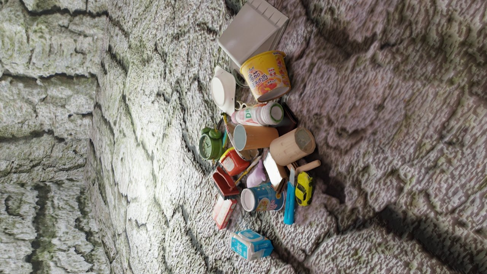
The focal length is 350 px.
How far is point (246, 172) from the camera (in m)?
1.200
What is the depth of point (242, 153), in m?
1.140
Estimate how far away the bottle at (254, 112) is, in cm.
108.5
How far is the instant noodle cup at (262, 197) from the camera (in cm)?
107.8
